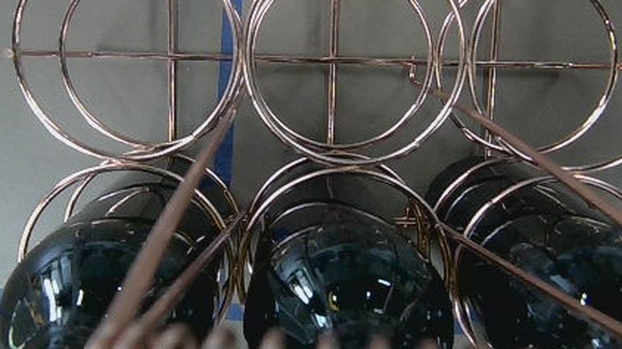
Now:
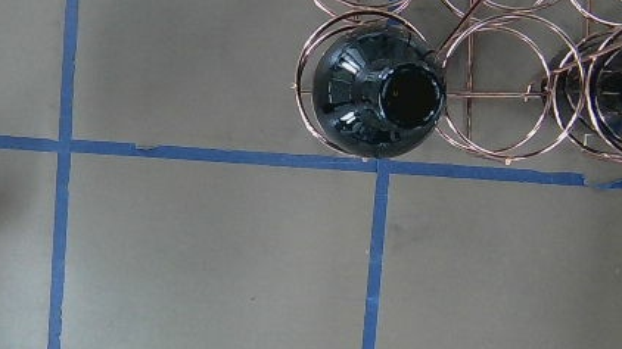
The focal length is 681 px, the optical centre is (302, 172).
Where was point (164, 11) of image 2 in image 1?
out of view
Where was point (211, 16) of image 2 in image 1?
out of view
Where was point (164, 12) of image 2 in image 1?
out of view
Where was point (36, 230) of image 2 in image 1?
out of view
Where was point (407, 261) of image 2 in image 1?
out of view
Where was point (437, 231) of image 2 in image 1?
out of view
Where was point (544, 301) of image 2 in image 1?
out of view
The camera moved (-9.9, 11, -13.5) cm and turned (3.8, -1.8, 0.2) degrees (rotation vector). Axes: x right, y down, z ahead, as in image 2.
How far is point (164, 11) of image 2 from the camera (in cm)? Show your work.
In image 1: out of view, so can't triangulate
Depth by eye ~ 51.3 cm
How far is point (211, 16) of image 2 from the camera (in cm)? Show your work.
In image 1: out of view, so can't triangulate
Depth by eye ~ 51.3 cm
